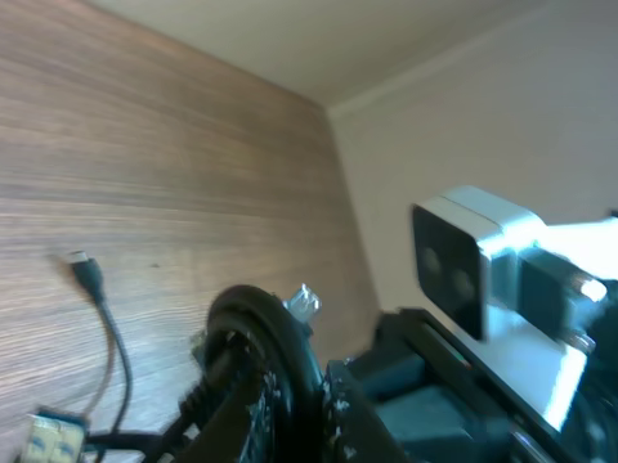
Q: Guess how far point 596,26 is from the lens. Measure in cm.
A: About 67.4 centimeters.
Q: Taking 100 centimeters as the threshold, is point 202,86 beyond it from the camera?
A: No
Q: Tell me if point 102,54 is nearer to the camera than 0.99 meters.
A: Yes
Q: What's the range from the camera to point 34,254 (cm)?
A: Close to 34.4 centimeters.
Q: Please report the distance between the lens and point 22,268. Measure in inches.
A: I'd say 13.1 inches.
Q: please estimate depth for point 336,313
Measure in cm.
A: Close to 71.6 centimeters.
